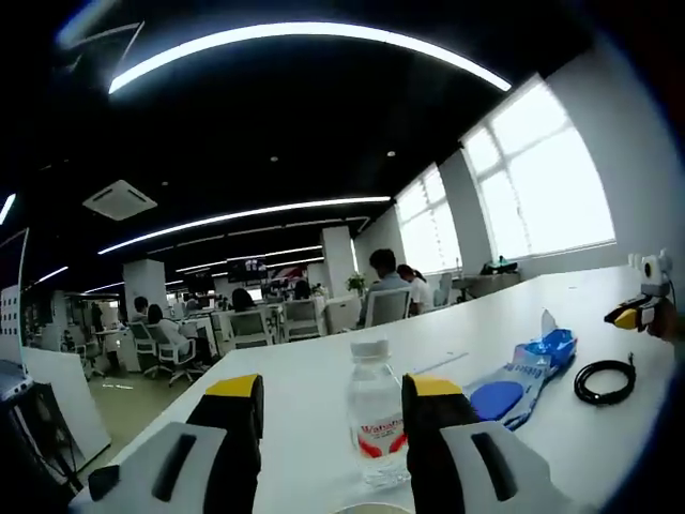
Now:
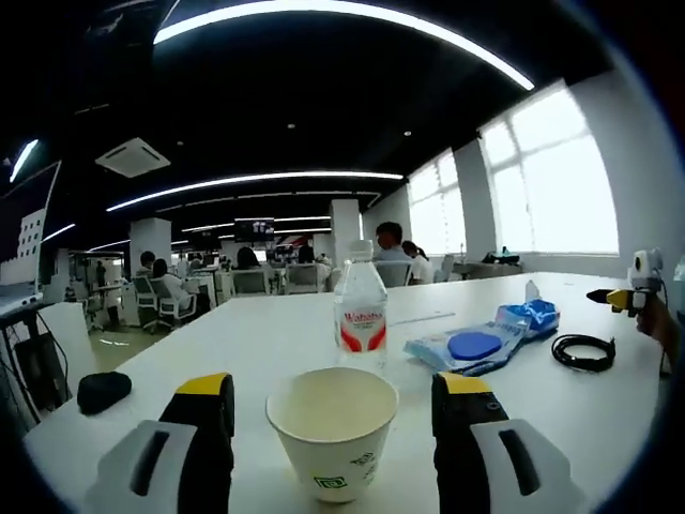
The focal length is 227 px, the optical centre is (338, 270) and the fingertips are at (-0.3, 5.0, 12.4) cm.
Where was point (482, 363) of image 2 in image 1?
[508, 422]
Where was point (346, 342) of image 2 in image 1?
[365, 450]
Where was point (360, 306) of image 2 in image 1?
[378, 419]
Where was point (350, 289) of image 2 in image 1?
[365, 406]
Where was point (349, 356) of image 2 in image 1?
[370, 462]
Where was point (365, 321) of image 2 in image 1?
[385, 430]
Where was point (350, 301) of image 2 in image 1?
[367, 415]
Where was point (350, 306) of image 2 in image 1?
[367, 419]
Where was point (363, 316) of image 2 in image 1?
[382, 427]
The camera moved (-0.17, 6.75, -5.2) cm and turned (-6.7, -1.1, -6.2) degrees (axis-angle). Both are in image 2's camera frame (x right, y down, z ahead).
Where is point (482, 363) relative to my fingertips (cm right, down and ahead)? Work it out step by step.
Same point in image 1: (508, 422)
Lens distortion: too large to triangulate
Depth ~ 24.6 cm
Right of the camera ~ 19.7 cm
Down from the camera ~ 12.8 cm
Offset = (right, down, depth) - fingertips = (19.7, 12.8, 24.6) - (-0.3, 5.0, 12.4) = (20.0, 7.8, 12.2) cm
Between the fingers? no
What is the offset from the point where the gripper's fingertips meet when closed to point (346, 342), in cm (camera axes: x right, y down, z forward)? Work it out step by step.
Same point in image 1: (365, 450)
Lens distortion: too large to triangulate
Depth ~ 21.5 cm
Right of the camera ~ 0.8 cm
Down from the camera ~ 7.0 cm
Offset = (right, down, depth) - fingertips = (0.8, 7.0, 21.5) - (-0.3, 5.0, 12.4) = (1.1, 2.0, 9.1) cm
Between the fingers? no
